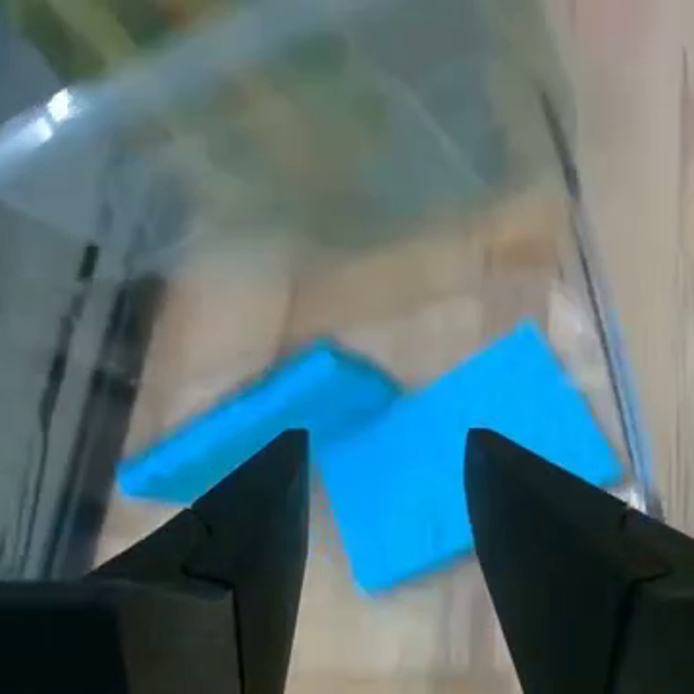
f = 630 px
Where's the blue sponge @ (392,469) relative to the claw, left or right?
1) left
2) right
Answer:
2)
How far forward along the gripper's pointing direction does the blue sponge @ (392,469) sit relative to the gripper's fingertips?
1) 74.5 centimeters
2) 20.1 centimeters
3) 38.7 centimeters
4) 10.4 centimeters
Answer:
4)
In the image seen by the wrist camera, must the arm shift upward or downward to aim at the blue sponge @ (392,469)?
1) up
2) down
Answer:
2)
